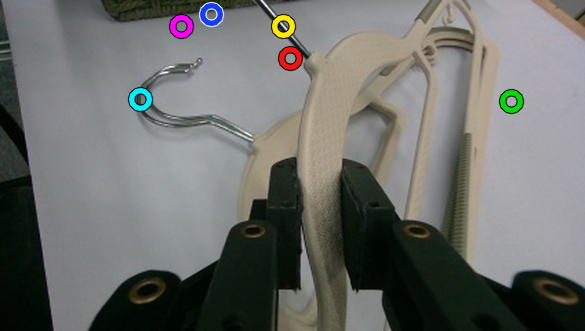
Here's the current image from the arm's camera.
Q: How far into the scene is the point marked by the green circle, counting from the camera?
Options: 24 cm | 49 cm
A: 24 cm
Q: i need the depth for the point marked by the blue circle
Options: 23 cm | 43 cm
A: 23 cm
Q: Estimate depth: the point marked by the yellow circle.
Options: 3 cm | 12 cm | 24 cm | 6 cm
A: 24 cm
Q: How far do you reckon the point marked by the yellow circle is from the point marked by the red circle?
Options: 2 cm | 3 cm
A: 3 cm
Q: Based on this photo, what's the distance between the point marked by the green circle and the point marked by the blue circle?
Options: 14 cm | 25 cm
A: 25 cm
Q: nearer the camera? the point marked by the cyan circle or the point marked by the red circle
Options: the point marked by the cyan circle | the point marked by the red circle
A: the point marked by the cyan circle
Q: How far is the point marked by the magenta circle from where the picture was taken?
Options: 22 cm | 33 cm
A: 22 cm
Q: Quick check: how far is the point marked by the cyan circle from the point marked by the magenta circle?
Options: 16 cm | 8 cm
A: 8 cm
